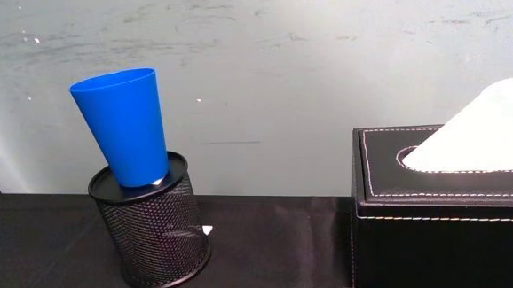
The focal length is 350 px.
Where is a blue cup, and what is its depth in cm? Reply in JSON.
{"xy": [118, 103], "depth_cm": 23.8}
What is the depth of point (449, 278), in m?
0.232
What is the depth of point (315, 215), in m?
0.367
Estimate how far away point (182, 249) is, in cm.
30.0
